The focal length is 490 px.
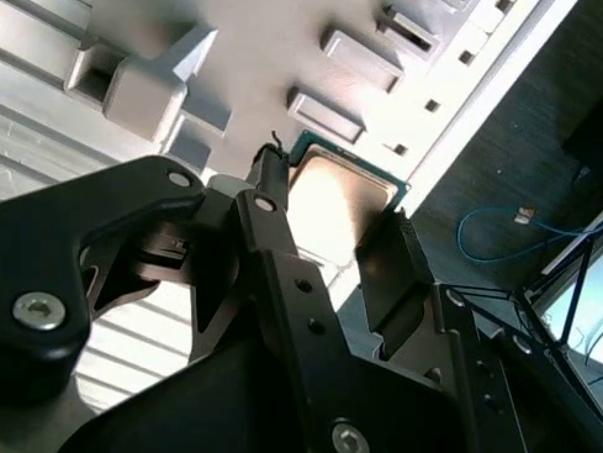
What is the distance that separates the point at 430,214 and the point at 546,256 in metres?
0.40

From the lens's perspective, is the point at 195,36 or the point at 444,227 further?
the point at 444,227

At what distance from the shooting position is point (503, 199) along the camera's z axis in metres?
1.37

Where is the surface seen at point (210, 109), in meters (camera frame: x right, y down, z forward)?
(-0.064, -0.082, 0.342)

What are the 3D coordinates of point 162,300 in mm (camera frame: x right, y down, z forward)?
(-129, 69, 449)

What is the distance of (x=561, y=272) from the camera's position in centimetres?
134.3

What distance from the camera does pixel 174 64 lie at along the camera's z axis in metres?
0.23

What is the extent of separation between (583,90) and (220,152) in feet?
3.84

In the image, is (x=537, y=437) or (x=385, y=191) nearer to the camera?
(x=537, y=437)

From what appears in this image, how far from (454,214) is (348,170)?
1.32 meters

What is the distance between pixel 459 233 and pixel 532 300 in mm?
289

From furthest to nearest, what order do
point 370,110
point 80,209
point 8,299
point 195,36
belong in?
point 370,110 > point 195,36 > point 80,209 > point 8,299

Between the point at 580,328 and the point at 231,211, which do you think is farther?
the point at 580,328

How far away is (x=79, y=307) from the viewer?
6.7cm

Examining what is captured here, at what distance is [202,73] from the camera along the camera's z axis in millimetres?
342

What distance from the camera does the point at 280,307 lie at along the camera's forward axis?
0.08 meters

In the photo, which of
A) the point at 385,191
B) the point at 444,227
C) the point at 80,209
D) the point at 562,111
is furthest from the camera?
the point at 444,227

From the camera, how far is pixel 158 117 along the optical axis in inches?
8.45

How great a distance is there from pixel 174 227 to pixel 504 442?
73mm

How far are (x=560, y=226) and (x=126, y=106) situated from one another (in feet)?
4.78

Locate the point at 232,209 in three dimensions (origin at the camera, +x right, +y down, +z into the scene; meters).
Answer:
(-0.016, -0.004, 0.111)

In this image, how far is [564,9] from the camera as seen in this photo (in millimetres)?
335

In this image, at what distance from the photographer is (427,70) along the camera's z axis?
34.5 centimetres
